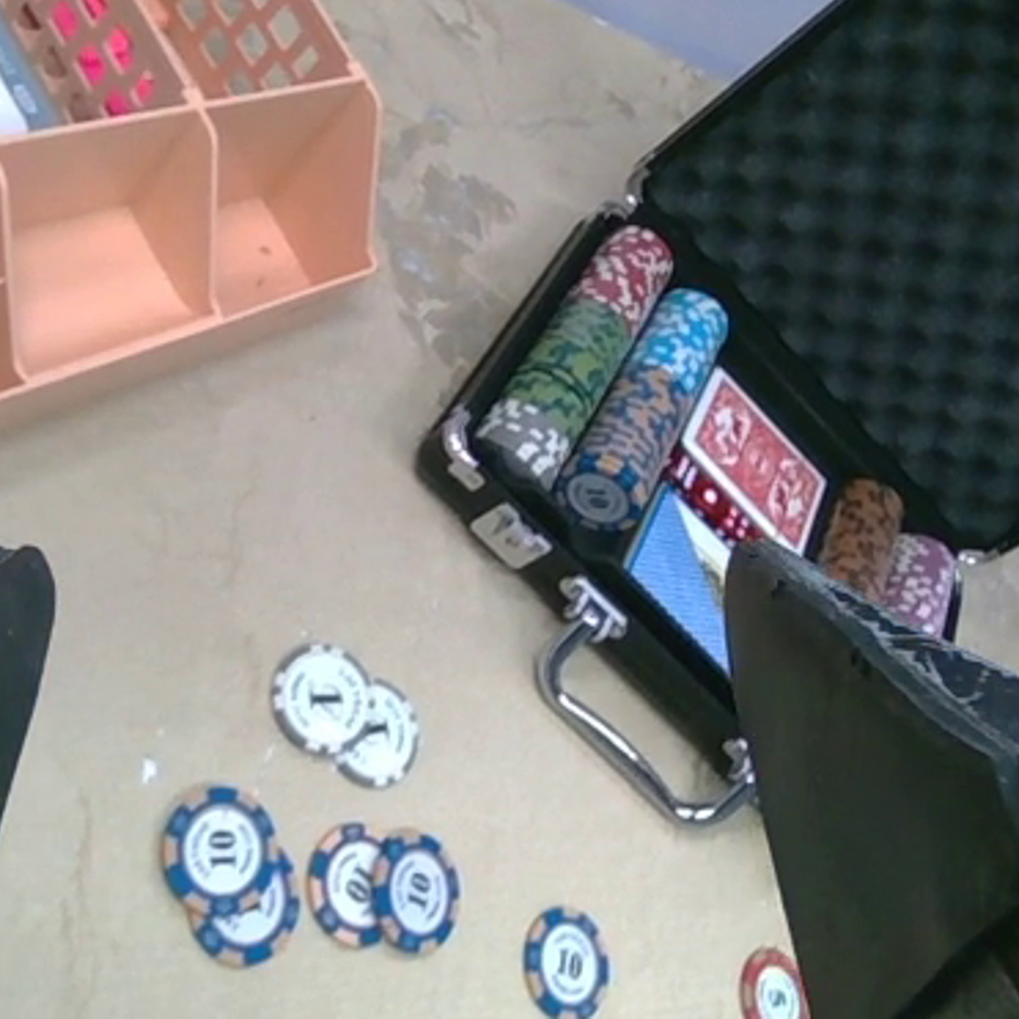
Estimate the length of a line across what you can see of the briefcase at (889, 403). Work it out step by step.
Physical size ≈ 29.9 cm
Endpoints: (671, 137), (1007, 547)
Apparent size = √((1007 - 671)² + (547 - 137)²) = 530 px
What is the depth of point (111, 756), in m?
0.38
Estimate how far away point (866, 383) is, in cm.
63.8
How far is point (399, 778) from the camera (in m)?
0.43
